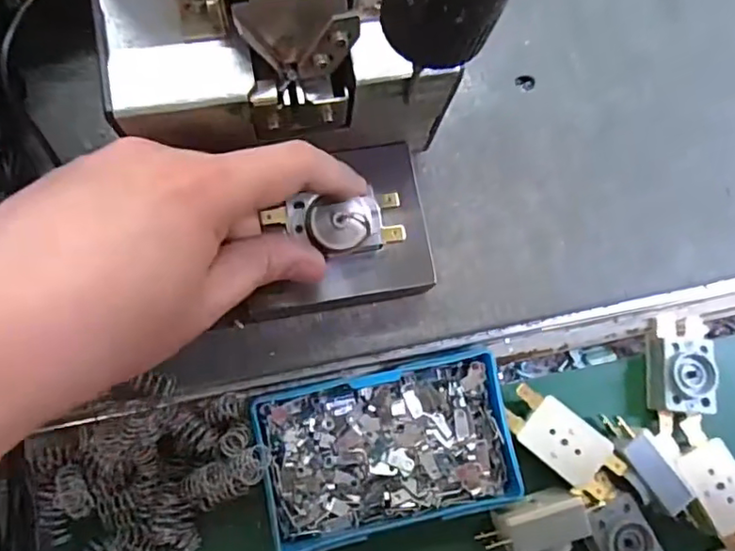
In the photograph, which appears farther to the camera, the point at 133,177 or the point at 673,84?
the point at 673,84

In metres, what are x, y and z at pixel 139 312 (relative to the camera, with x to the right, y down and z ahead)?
(-0.064, 0.010, 0.163)

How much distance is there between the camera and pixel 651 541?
0.919ft

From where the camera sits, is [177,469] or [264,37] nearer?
[264,37]

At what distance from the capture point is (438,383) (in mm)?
288

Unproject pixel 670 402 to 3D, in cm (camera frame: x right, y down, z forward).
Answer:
(15.0, 6.3, 29.6)

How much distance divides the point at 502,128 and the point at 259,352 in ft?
0.536

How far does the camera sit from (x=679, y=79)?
1.032 feet

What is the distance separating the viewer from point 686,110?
311mm

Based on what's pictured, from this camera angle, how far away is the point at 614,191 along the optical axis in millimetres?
297

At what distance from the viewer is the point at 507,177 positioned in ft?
0.955

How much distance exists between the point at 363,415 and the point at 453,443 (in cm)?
4.5

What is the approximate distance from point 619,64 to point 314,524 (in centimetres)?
28.1

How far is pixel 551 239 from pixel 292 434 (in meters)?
0.155

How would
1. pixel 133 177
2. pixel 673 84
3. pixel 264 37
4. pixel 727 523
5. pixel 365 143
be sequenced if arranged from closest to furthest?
1. pixel 133 177
2. pixel 264 37
3. pixel 365 143
4. pixel 727 523
5. pixel 673 84

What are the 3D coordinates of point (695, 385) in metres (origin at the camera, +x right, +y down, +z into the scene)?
(0.162, 0.054, 0.296)

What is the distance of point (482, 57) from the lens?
0.986 feet

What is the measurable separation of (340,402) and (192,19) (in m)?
0.179

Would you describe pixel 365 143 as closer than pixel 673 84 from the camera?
Yes

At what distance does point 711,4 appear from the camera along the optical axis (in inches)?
12.87

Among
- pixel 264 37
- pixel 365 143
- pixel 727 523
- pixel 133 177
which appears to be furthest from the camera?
pixel 727 523

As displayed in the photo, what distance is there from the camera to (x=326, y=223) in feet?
0.764

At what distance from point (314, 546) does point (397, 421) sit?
0.219ft
